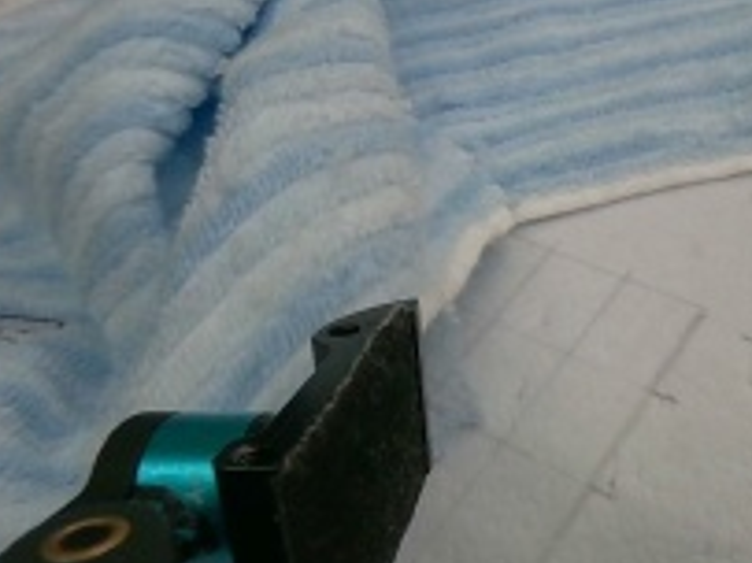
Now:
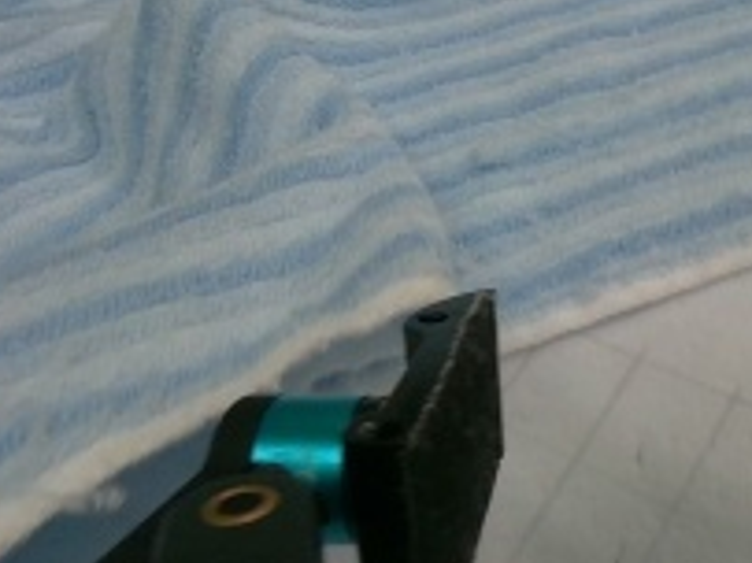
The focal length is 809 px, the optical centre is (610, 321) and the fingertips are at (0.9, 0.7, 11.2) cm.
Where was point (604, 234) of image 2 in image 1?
[532, 158]
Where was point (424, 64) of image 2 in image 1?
[408, 28]
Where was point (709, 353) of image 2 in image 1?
[608, 247]
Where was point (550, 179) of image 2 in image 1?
[497, 118]
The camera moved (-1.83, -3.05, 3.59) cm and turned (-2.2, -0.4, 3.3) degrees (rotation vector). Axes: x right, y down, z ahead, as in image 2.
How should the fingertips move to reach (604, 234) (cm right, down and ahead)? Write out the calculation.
Same point in image 1: (532, 158)
Lens distortion: small
Without the rotation = (532, 158) rotated by (2.2, 0.4, -3.3) degrees = (527, 130)
Parallax in y = 130 - 234 = -104 px
Pixels from centre = 130 - 321 = -191 px
Depth = (focal length * move down - pixels from centre * move ahead) / parallax = (809 * (-3.05) - (-191) * 3.59) / (-104) = (-2467.45 - (-685.69)) / (-104) = -1781.76 / (-104) = 17.1 cm
Right of the camera = (x - centre x) * depth / focal length = (604 - 610) * 17.1 / 809 = -0.1 cm
Down from the camera = (y - centre y) * depth / focal length = (234 - 321) * 17.1 / 809 = -1.8 cm
Offset = (right, down, depth) - fingertips = (-0.1, -1.8, 17.1) - (0.9, 0.7, 11.2) = (-1.0, -2.5, 5.9) cm
Would the fingertips close on that exact spot? no
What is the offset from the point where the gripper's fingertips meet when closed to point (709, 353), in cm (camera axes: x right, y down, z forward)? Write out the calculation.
Same point in image 1: (608, 247)
Lens distortion: small
Without the rotation = (608, 247) rotated by (2.2, 0.4, -3.3) degrees = (608, 216)
Parallax in y = 216 - 353 = -137 px
Pixels from centre = 216 - 321 = -105 px
Depth = (focal length * move down - pixels from centre * move ahead) / parallax = (809 * (-3.05) - (-105) * 3.59) / (-137) = (-2467.45 - (-376.95)) / (-137) = -2090.5 / (-137) = 15.3 cm
Right of the camera = (x - centre x) * depth / focal length = (709 - 610) * 15.3 / 809 = 1.9 cm
Down from the camera = (y - centre y) * depth / focal length = (353 - 321) * 15.3 / 809 = 0.6 cm
Offset = (right, down, depth) - fingertips = (1.9, 0.6, 15.3) - (0.9, 0.7, 11.2) = (1.0, -0.1, 4.1) cm
Would the fingertips close on that exact spot? no
